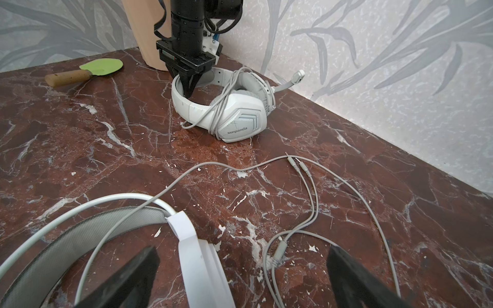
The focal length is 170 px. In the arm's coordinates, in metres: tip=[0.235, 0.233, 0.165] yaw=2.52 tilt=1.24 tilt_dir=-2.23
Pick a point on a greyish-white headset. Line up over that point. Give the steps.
Greyish-white headset: pixel (234, 114)
Spot straight below the gripper: (227, 281)
Offset right in the image ≈ 0.002 m
Offset up in the image ≈ 0.231 m
Image right, in the arm's axes = (cos(yaw), sin(yaw)) = (cos(2.52), sin(2.52)) = (-0.813, 0.582)
Image up, in the arm's axes = (-sin(yaw), cos(yaw)) = (-0.582, -0.813)
Move = offset right × image right + offset up × image up = 0.002 × (-0.813, 0.582) + 0.231 × (-0.582, -0.813) = (-0.136, -0.187) m
Target = tip + move = (0.235, 0.233) + (-0.136, -0.187) = (0.099, 0.046) m
Distance to move = √((-0.136)² + (-0.187)²) = 0.231 m
Lined up before moving (within 0.02 m)? 0.231 ≥ 0.02, so no
